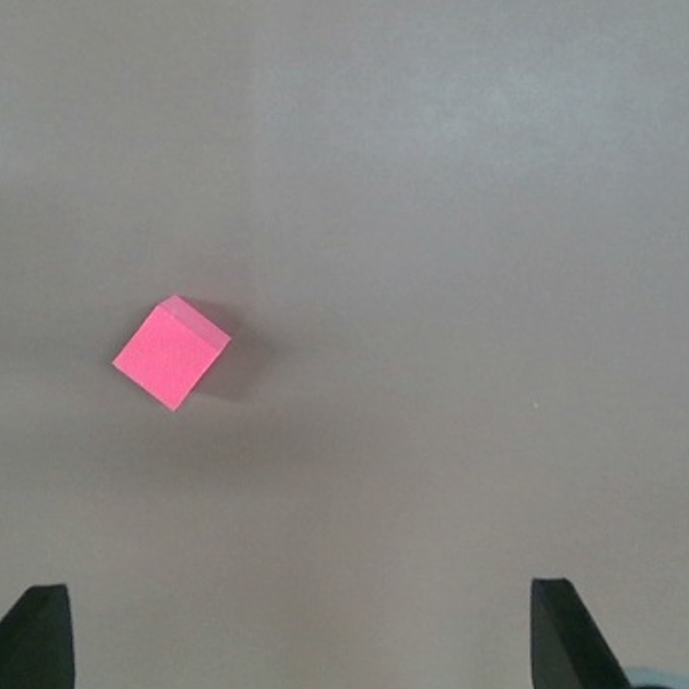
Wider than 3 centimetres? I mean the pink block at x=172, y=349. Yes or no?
yes
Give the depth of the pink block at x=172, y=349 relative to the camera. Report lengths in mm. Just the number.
596
